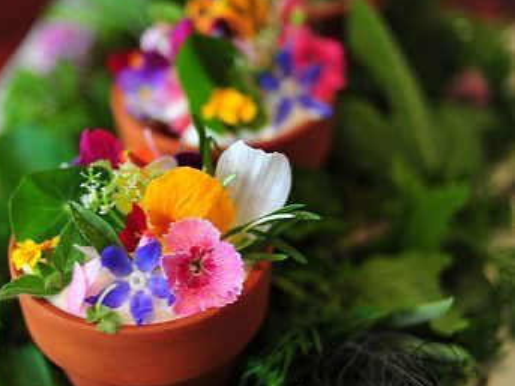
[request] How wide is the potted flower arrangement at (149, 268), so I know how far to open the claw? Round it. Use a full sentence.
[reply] The physical width of the potted flower arrangement at (149, 268) comes out to 0.07 metres.
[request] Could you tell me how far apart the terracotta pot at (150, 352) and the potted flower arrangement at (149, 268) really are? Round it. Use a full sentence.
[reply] A string stretched from the terracotta pot at (150, 352) to the potted flower arrangement at (149, 268) would measure 0.02 metres.
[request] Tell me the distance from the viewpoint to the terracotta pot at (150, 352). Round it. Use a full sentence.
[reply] The distance between the camera and the terracotta pot at (150, 352) comes out to 0.36 metres.
